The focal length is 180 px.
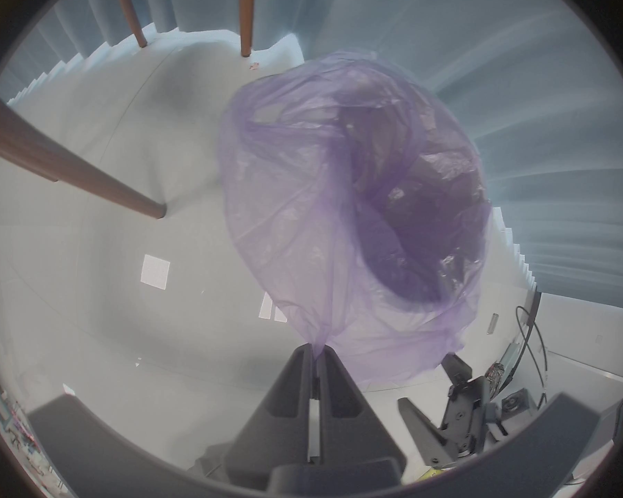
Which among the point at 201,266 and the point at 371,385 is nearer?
the point at 201,266

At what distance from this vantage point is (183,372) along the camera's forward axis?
282 mm

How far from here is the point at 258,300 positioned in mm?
324

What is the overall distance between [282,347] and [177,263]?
0.870ft

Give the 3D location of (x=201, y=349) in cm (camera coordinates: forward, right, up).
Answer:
(29.3, -22.3, -20.1)

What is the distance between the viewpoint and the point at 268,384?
33.5 centimetres

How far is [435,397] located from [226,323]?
2.931 ft

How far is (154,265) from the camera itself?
0.263m

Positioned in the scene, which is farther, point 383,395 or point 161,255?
point 383,395

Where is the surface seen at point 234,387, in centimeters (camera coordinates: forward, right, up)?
(31.4, -17.4, -30.9)

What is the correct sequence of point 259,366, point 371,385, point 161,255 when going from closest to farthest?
point 161,255 < point 259,366 < point 371,385

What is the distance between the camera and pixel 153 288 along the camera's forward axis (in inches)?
10.35

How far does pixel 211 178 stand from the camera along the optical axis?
293 millimetres

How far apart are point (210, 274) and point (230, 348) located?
156 mm

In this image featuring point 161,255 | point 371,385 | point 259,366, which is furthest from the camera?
point 371,385

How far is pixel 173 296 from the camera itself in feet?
0.906

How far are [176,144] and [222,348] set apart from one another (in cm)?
41.4

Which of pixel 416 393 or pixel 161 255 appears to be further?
pixel 416 393

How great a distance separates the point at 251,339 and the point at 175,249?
0.741 ft

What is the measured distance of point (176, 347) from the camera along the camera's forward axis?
0.277m

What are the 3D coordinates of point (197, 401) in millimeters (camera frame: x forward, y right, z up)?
(289, -269, -359)

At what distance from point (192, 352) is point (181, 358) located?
0.107 feet

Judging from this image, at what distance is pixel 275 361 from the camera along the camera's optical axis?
13.29 inches
